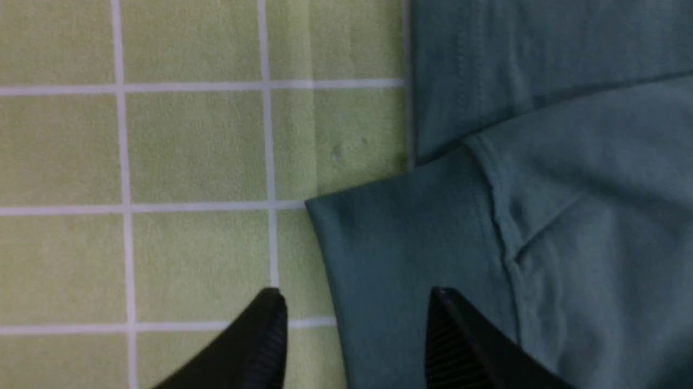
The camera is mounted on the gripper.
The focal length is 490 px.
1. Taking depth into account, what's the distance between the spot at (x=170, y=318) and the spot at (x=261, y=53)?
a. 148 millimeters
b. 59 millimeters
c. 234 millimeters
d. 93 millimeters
d
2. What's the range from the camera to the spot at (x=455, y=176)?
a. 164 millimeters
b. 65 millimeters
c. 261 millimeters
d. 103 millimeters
a
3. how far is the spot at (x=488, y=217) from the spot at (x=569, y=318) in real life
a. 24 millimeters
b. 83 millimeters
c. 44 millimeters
c
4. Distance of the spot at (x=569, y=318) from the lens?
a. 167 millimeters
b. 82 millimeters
a
